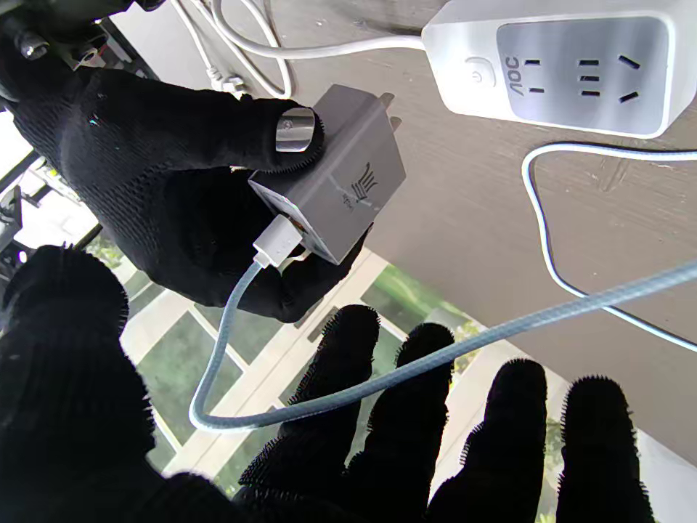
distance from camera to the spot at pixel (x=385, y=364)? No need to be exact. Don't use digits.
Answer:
five hundred seventy millimetres
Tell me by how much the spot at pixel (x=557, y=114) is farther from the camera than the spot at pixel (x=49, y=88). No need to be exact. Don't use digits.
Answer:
thirty millimetres
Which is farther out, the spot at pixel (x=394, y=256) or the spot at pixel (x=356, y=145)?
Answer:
the spot at pixel (x=394, y=256)
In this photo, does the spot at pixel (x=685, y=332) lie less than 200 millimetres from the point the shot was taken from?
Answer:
no
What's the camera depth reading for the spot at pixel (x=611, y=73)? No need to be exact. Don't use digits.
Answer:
one hundred thirty-nine millimetres
